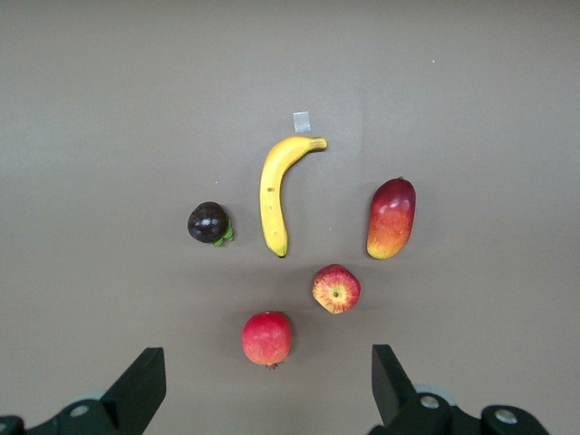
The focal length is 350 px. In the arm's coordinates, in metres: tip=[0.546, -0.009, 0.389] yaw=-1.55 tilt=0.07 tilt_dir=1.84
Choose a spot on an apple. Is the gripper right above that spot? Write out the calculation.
Apple: pixel (335, 288)
Going straight down, the gripper lands at: (304, 234)
Error right in the picture: about 0.046 m
Error up in the picture: about -0.071 m
Picture right, in the arm's axes = (cos(yaw), sin(yaw)) = (cos(-1.55), sin(-1.55)) = (0.021, -1.000)
Picture up, in the arm's axes = (-sin(yaw), cos(yaw)) = (1.000, 0.021)
Move = error right * picture right + error up * picture up = 0.046 * (0.021, -1.000) + (-0.071) * (1.000, 0.021) = (-0.070, -0.047) m
Goal = tip + move = (0.546, -0.009) + (-0.070, -0.047) = (0.476, -0.056) m
Distance to move = sqrt((-0.070)^2 + (-0.047)^2) = 0.084 m
Lined up (within 0.02 m)? 0.084 >= 0.02, so no
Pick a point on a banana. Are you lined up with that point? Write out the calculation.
Banana: pixel (272, 190)
Going straight down, the gripper lands at: (304, 234)
Error right in the picture: about -0.045 m
Error up in the picture: about 0.070 m
Picture right, in the arm's axes = (cos(yaw), sin(yaw)) = (cos(-1.55), sin(-1.55)) = (0.021, -1.000)
Picture up, in the arm's axes = (-sin(yaw), cos(yaw)) = (1.000, 0.021)
Move = error right * picture right + error up * picture up = -0.045 * (0.021, -1.000) + 0.070 * (1.000, 0.021) = (0.069, 0.046) m
Goal = tip + move = (0.546, -0.009) + (0.069, 0.046) = (0.615, 0.037) m
Distance to move = sqrt(0.069^2 + 0.046^2) = 0.083 m
Lined up (within 0.02 m)? 0.083 >= 0.02, so no
